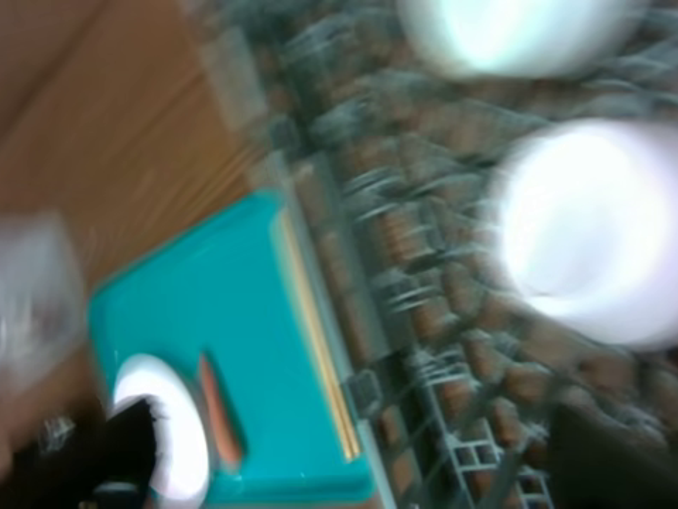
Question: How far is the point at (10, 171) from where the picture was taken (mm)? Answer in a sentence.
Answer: The point at (10, 171) appears at a camera distance of 786 millimeters.

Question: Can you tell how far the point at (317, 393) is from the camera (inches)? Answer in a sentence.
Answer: The point at (317, 393) has a depth from the camera of 17.7 inches.

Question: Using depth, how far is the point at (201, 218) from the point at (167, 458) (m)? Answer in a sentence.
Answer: The point at (201, 218) and the point at (167, 458) sit about 0.326 meters from each other.

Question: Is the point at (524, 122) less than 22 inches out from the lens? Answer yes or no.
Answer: yes

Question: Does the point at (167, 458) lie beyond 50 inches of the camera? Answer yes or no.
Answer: no

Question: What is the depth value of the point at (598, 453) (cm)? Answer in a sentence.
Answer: The point at (598, 453) sits 7.2 centimeters from the camera.

